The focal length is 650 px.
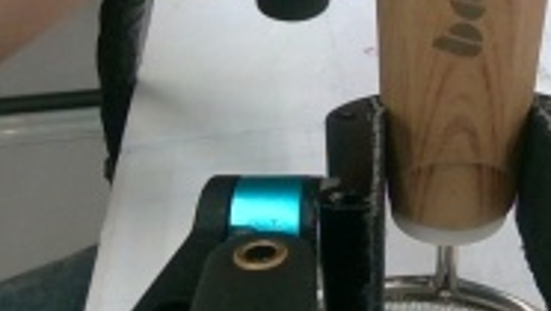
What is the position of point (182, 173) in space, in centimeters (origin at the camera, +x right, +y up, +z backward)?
(-4.5, -0.9, -34.1)

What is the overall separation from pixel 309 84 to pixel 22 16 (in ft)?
0.554

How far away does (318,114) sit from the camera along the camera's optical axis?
0.366 metres

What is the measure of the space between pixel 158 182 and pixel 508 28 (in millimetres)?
274

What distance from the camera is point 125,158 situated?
355mm

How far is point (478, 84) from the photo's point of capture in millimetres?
84

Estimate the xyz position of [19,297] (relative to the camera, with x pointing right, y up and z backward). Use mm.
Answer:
(-148, -83, -414)

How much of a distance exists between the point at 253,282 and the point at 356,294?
0.018m

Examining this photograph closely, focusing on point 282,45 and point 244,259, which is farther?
point 282,45

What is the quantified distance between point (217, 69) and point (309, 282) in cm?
35.8

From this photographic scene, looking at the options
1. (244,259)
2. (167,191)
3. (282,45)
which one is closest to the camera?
(244,259)

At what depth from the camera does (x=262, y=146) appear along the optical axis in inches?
13.79

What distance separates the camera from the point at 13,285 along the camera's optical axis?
1.403 feet

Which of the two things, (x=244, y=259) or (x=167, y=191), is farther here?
(x=167, y=191)

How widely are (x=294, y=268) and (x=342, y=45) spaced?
364 millimetres

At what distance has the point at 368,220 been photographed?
7.5 centimetres

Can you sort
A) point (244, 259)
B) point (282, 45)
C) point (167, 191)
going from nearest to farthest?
point (244, 259) < point (167, 191) < point (282, 45)

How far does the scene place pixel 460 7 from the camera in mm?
80

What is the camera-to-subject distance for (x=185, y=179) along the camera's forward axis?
33.7cm

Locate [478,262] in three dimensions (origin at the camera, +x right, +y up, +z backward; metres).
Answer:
(0.087, -0.046, -0.270)

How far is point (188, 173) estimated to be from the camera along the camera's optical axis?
0.341m

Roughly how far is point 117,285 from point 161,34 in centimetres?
22.0
